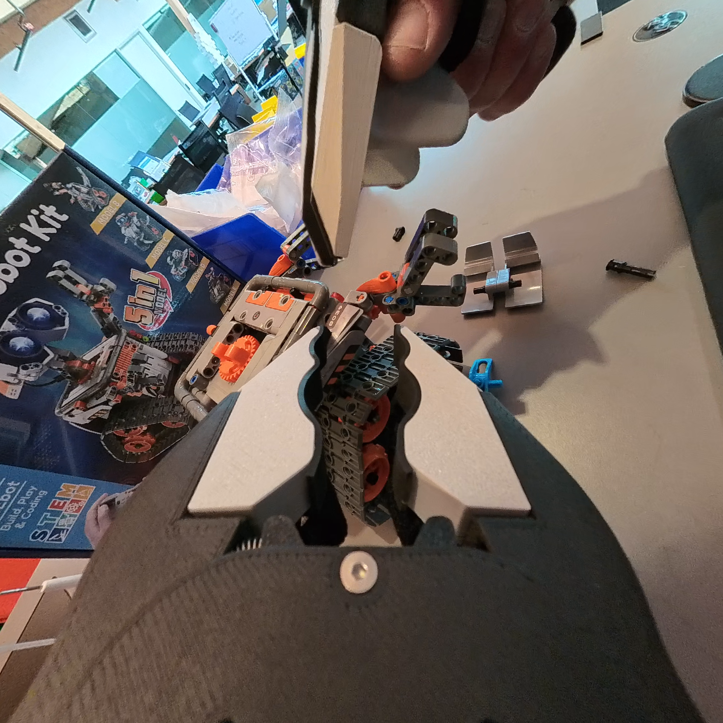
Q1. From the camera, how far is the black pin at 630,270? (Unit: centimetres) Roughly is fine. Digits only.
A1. 19

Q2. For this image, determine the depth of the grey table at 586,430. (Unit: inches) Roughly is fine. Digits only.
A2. 7

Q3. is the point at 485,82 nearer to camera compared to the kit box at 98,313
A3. yep

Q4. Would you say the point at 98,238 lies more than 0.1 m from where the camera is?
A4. yep

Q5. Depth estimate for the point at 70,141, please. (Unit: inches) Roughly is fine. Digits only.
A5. 183

